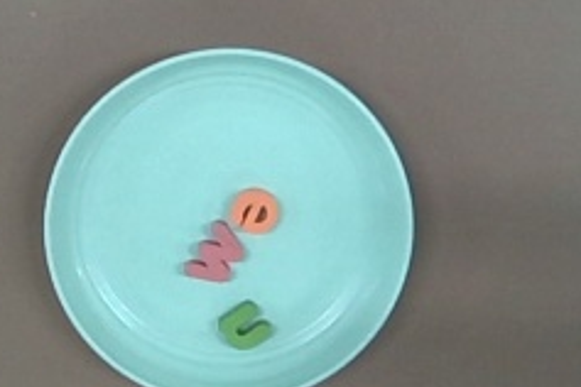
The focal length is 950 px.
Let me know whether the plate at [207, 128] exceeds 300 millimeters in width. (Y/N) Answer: N
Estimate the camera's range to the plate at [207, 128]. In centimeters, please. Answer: 51.9
